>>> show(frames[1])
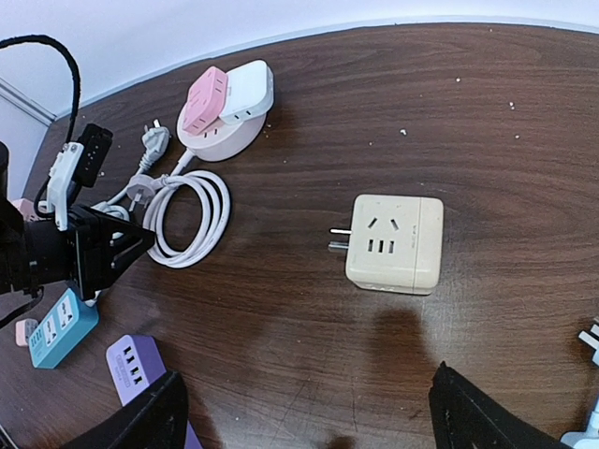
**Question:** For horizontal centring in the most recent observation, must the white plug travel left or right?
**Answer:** Left.

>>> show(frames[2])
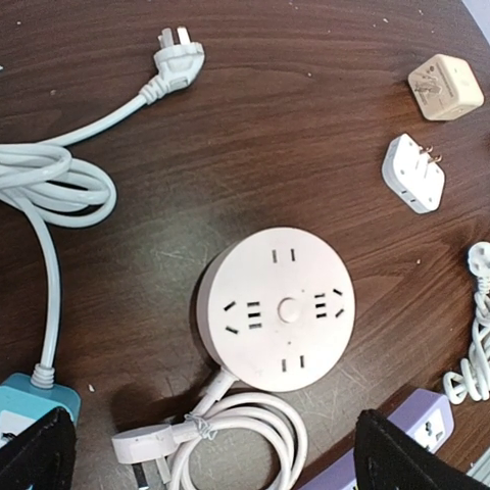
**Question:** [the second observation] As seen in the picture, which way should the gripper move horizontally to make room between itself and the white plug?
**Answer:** Left.

